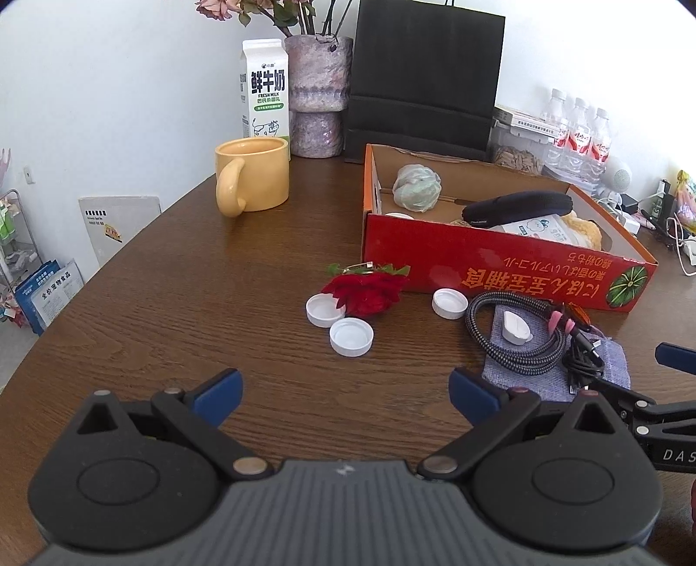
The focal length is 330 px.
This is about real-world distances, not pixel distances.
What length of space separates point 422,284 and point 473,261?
0.157 ft

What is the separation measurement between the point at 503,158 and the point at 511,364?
45.3 centimetres

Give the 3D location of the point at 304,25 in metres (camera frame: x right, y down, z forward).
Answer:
(-0.071, -0.453, 0.416)

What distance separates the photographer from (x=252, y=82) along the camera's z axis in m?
0.437

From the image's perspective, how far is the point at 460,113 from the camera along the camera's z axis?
0.478 metres

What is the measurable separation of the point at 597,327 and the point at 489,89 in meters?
0.421

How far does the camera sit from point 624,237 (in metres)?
0.286

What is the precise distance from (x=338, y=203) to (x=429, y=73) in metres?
0.297

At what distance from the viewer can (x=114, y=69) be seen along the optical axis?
22.02 inches

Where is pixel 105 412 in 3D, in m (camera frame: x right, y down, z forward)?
(-0.070, 0.035, 0.070)

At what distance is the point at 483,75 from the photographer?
0.423 metres

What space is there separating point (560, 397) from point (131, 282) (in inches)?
15.03

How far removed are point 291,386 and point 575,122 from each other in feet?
2.354

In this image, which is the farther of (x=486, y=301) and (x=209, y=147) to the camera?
(x=209, y=147)

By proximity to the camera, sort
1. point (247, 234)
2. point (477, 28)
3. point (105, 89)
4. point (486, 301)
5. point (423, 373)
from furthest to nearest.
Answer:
1. point (105, 89)
2. point (477, 28)
3. point (247, 234)
4. point (486, 301)
5. point (423, 373)

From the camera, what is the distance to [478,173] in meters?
0.414

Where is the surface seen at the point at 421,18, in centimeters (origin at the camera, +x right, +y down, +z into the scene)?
(12.6, -45.6, 39.2)

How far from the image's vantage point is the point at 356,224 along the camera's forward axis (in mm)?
371

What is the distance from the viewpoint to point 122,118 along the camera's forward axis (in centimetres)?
65.6

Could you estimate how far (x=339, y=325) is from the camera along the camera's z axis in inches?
9.00

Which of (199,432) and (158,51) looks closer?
(199,432)

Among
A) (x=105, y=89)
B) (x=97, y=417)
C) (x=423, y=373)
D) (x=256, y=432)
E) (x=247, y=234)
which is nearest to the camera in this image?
(x=97, y=417)

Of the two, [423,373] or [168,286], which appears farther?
[168,286]
